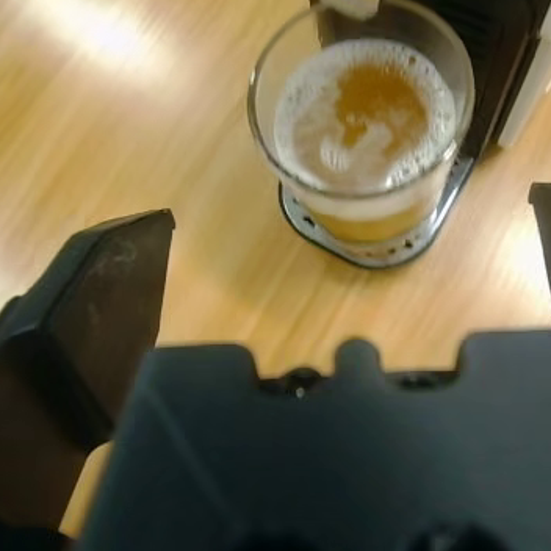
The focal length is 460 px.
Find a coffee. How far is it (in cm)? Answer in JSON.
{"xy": [363, 111], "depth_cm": 15.6}
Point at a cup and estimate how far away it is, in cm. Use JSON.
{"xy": [382, 213], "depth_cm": 16.1}
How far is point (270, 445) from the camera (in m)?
0.046
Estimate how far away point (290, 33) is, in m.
0.151
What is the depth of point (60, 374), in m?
0.077
